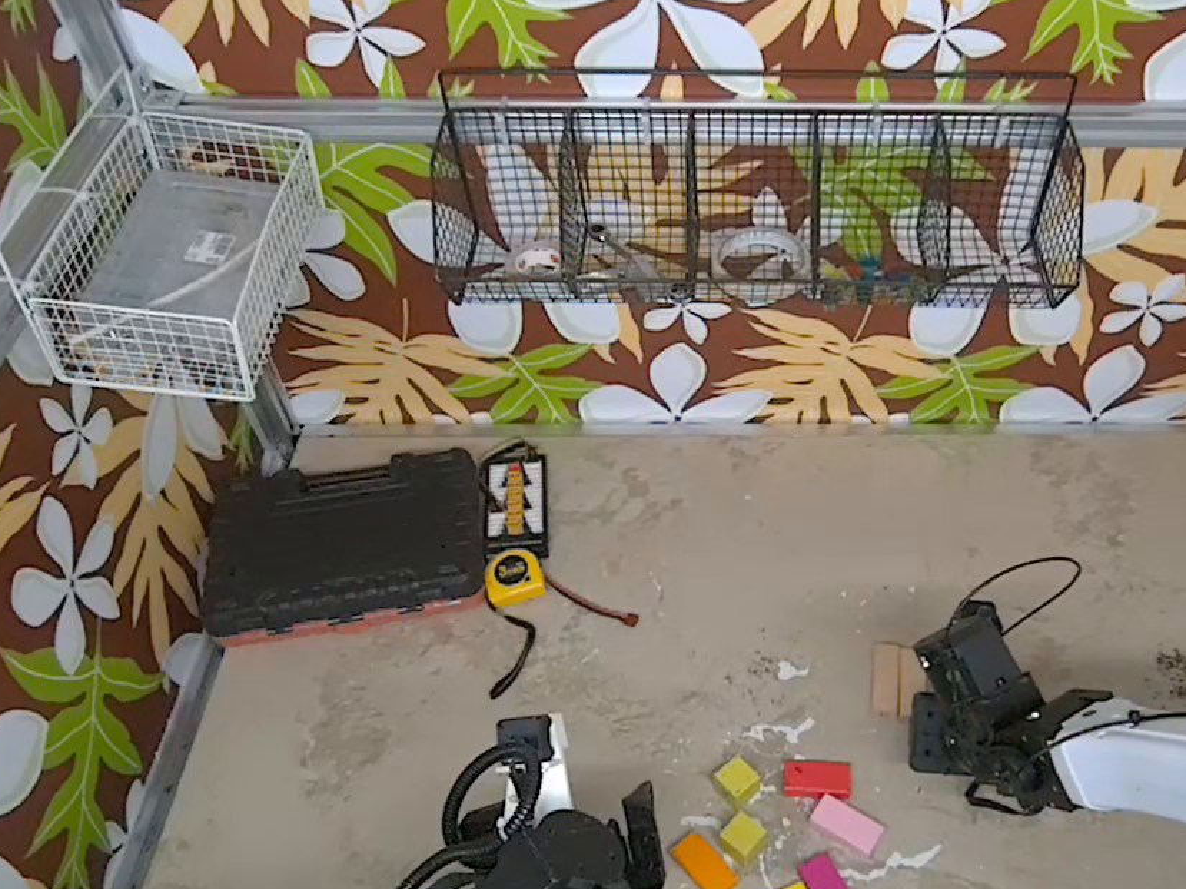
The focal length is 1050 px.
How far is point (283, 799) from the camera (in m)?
0.947
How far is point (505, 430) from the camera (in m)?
1.249
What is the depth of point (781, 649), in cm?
103.4
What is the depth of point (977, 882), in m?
0.898
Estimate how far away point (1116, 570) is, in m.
1.107
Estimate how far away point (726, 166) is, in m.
0.968
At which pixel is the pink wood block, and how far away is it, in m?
(833, 815), 0.922 m
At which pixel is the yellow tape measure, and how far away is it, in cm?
(515, 576), 106.7 cm
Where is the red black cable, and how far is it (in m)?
(625, 616), 1.066 m
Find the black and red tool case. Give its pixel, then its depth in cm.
(289, 547), 107.1 cm
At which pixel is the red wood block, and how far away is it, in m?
(797, 779), 0.941 m
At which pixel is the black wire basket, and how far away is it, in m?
(618, 189), 1.009 m
